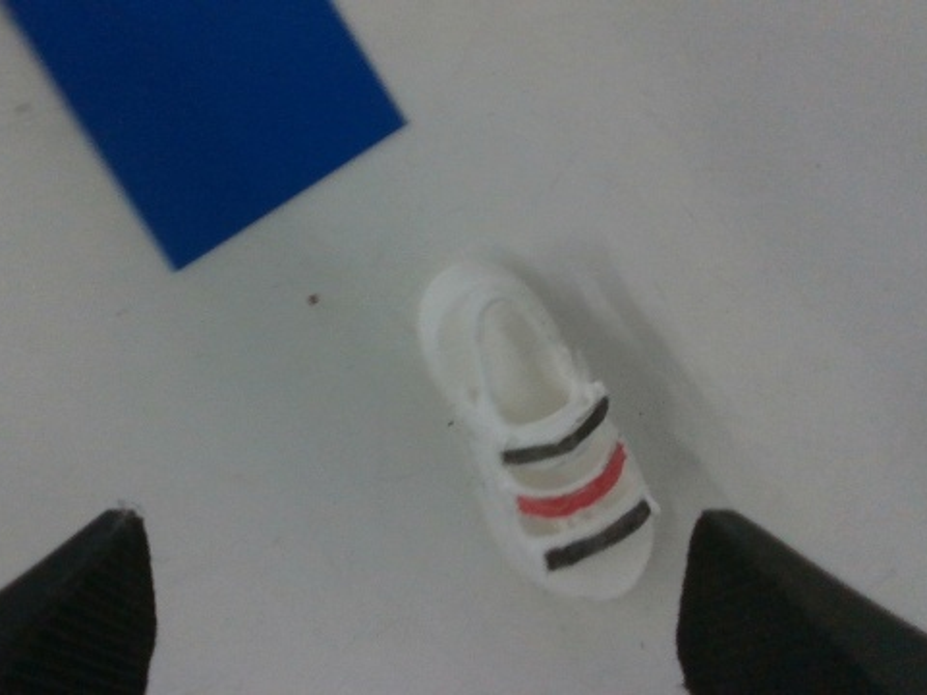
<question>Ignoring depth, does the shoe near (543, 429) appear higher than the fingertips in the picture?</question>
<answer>Yes.</answer>
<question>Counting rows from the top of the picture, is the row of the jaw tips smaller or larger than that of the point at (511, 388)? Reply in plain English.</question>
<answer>The row number is larger for the jaw tips.</answer>
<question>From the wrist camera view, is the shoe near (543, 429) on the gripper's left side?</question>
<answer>no</answer>
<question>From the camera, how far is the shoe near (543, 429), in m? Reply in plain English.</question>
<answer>0.283 metres.</answer>
